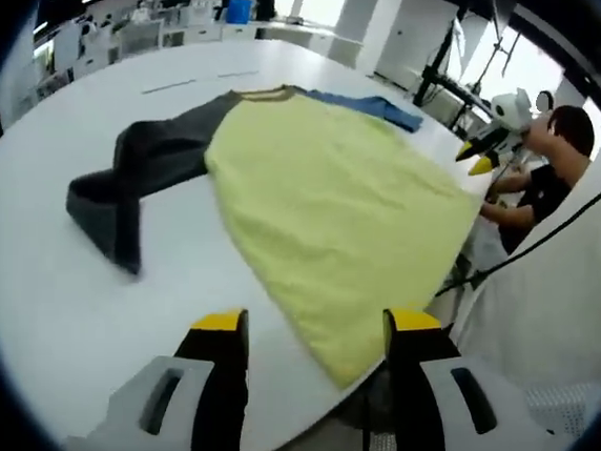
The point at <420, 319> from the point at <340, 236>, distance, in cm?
Roughly 12.3 cm.
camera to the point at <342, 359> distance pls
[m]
Roughly 0.142 m.
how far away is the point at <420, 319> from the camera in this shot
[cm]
Roughly 9.3 cm.
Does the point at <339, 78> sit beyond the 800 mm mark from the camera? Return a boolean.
False
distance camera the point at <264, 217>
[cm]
Roughly 20.1 cm.
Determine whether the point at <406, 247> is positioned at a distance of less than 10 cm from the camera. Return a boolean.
False
